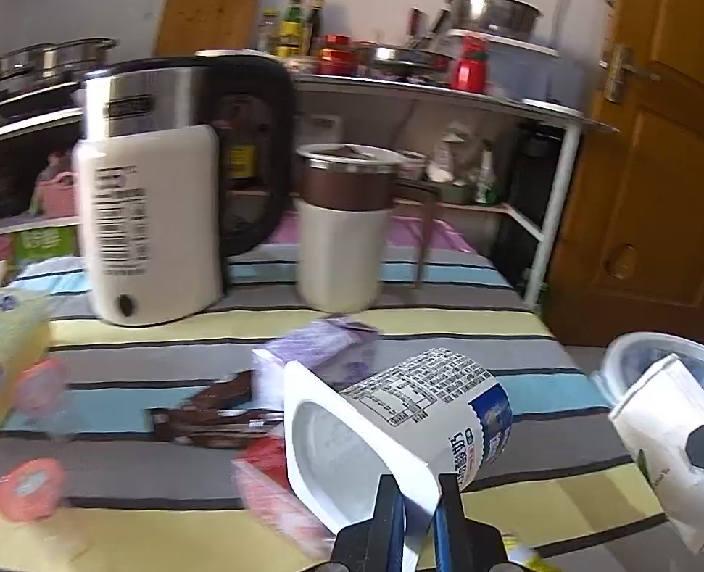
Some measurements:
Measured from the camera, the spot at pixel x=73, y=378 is 0.29 m away.
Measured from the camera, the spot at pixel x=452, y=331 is 0.38 m away.
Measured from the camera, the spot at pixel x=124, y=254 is 0.33 m away.
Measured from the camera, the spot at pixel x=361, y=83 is 0.89 m away.
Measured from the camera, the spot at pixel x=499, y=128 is 1.35 m away.
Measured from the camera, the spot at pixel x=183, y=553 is 0.18 m away.
